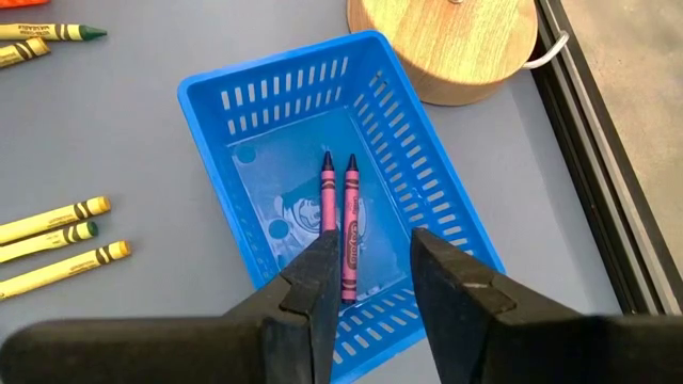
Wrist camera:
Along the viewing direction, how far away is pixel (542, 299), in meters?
Approximately 0.07 m.
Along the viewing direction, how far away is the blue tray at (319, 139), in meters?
Approximately 0.23 m.
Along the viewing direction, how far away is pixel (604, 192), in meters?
Approximately 0.25 m.
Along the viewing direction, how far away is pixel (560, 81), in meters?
Approximately 0.27 m.
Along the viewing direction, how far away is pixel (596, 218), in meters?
Approximately 0.26 m.
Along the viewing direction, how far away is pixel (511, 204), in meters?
Approximately 0.25 m.
